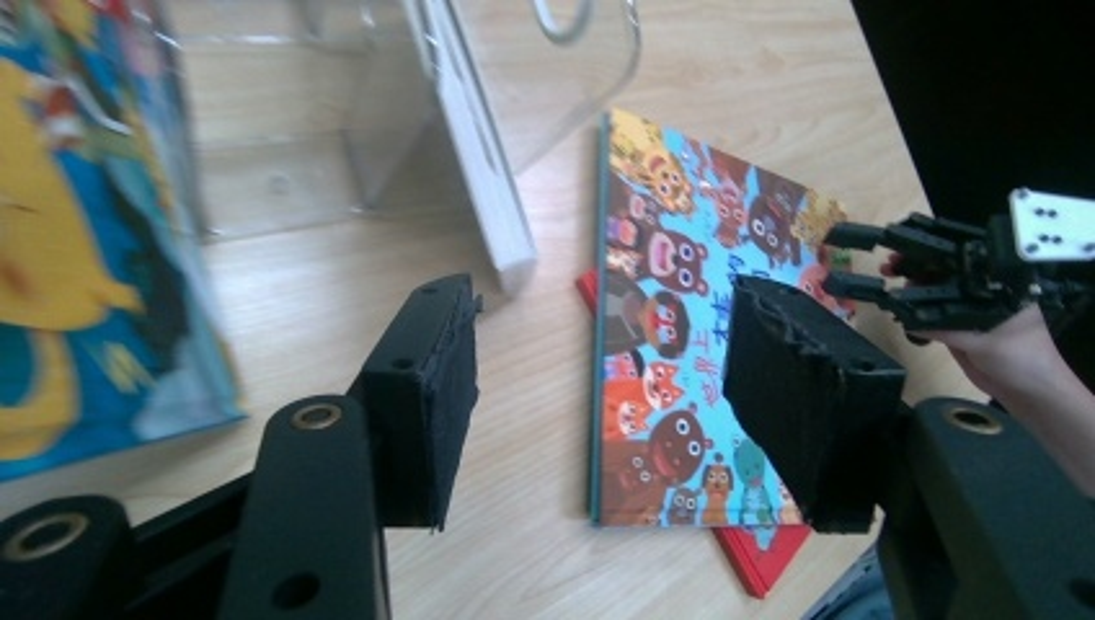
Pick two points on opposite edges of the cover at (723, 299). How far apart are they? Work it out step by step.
Actual size ≈ 26.6 cm
Edges: (717, 526), (728, 155)
Apparent size = sqrt((728 - 717)^2 + (526 - 155)^2) = 371 px
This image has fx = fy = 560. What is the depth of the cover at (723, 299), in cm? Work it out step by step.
Depth = focal length * actual size / apparent size = 560 * 26.6 / 371 = 40.2 cm
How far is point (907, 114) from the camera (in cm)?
115.4
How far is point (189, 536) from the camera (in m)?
0.063
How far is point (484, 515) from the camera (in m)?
0.300
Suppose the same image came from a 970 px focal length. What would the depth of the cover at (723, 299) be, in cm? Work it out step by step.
Depth = focal length * actual size / apparent size = 970 * 26.6 / 371 = 69.5 cm
